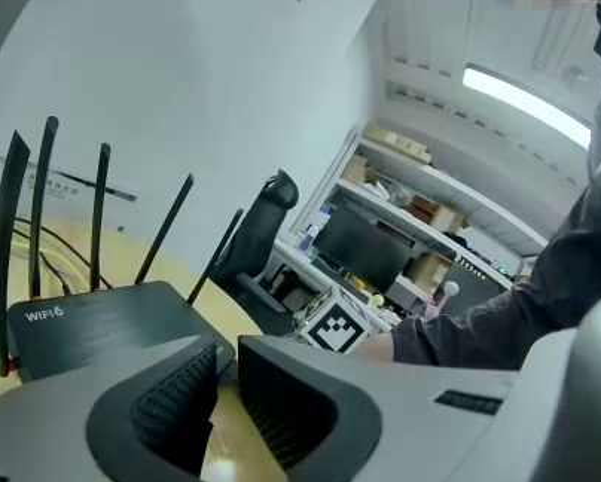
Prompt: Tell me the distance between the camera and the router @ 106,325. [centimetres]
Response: 18

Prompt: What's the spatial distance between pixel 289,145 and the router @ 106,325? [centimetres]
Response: 92

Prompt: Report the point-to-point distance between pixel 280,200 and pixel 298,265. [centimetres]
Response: 47

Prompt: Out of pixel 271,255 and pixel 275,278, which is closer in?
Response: pixel 271,255

